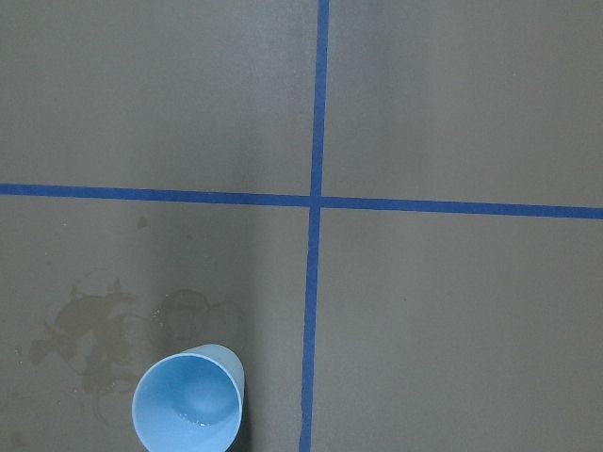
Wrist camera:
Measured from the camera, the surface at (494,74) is 39.7 cm away.
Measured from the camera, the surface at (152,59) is 40.1 cm away.
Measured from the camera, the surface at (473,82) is 39.7 cm away.
